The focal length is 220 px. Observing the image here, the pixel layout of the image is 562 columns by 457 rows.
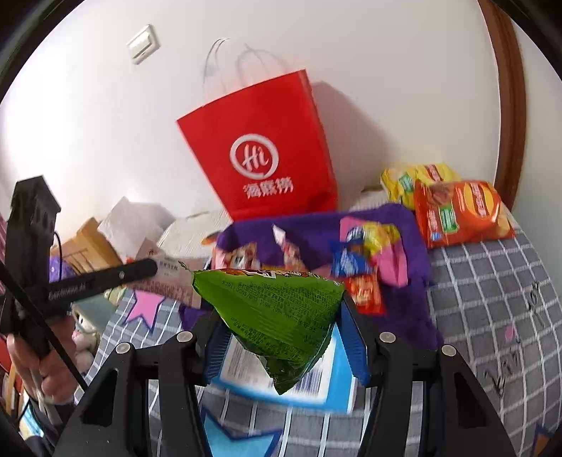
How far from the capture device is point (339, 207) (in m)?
0.434

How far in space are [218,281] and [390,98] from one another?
0.448 meters

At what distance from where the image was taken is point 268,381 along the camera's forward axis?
170 mm

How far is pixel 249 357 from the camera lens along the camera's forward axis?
0.195m

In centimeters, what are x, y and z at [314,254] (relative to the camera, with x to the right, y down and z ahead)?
(5.5, 4.3, 34.9)

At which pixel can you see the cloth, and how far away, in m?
(395, 217), 0.312 m

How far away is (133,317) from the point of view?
366mm

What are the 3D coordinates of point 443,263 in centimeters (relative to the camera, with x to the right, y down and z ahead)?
(23.6, 4.8, 24.9)

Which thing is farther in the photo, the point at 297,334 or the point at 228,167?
the point at 228,167

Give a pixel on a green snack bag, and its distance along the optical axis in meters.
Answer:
[278,313], 0.086 meters

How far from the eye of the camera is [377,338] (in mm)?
71

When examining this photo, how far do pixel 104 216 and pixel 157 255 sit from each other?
0.855m

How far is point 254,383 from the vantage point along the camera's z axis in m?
0.172

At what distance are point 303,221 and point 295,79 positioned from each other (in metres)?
0.235

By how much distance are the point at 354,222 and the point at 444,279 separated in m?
0.160

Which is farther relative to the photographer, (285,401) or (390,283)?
(390,283)

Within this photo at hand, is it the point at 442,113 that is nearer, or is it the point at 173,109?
the point at 442,113

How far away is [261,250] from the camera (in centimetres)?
39.8

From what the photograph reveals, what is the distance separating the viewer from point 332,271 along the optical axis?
25.5cm
